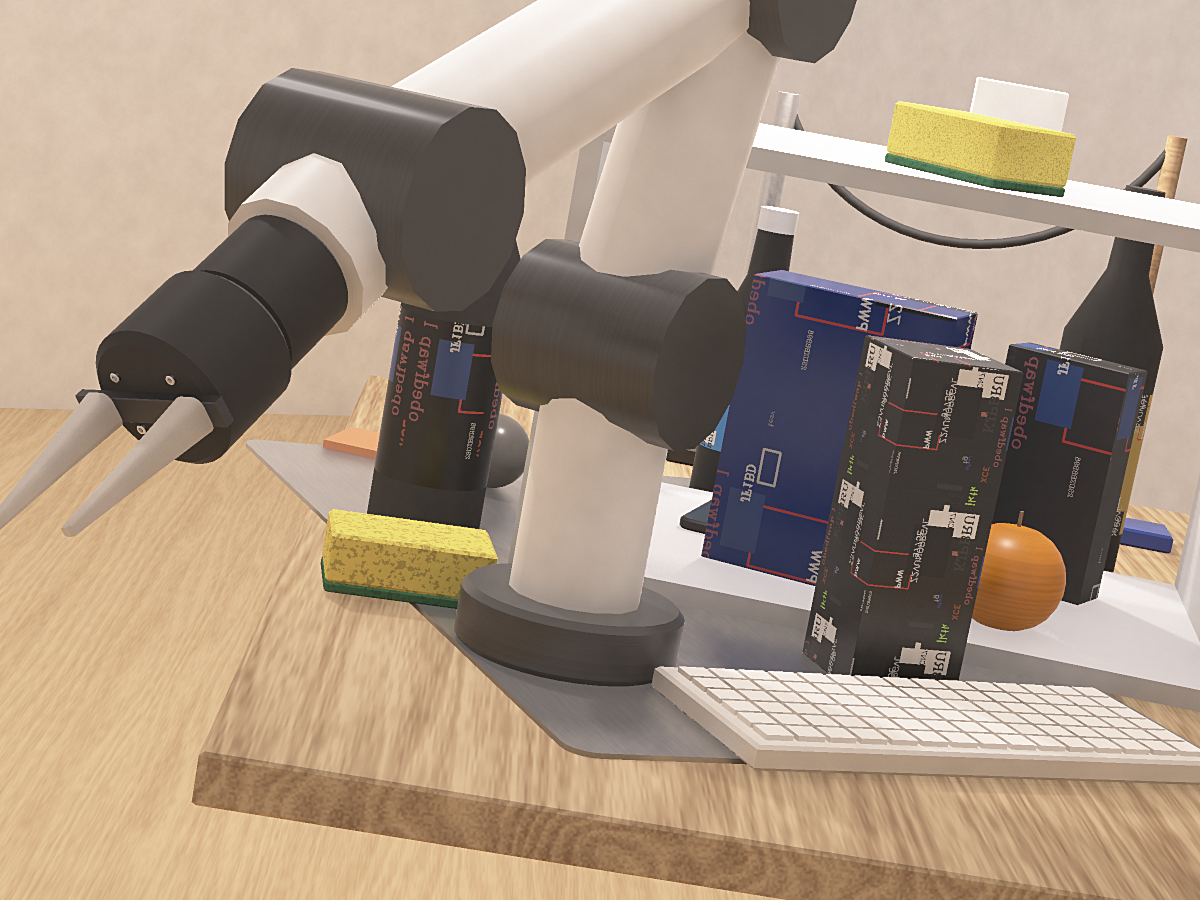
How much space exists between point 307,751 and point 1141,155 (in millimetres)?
3772

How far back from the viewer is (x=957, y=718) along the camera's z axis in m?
1.372

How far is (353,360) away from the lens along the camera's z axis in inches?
209.31

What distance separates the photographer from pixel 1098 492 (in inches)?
67.33

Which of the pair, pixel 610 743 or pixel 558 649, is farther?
pixel 558 649

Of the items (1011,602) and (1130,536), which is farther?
(1130,536)

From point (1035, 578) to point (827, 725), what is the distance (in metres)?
0.314

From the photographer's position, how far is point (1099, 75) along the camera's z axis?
188.04 inches

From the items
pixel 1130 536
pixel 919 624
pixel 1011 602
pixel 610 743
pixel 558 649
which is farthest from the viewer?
pixel 1130 536

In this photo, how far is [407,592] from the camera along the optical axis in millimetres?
1472

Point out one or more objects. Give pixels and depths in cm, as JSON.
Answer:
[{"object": "box", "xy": [1069, 455], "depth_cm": 171.9}, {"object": "keyboard", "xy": [926, 727], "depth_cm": 134.3}]

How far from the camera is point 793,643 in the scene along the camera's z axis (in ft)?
5.048

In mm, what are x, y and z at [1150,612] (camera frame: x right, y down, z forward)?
(390, 115, 1744)

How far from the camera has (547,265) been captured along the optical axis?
1.377m

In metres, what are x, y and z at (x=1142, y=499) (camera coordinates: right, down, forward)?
(1.032, 0.094, 4.690)

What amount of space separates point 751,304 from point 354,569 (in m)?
0.343

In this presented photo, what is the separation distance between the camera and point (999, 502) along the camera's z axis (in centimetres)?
174.9
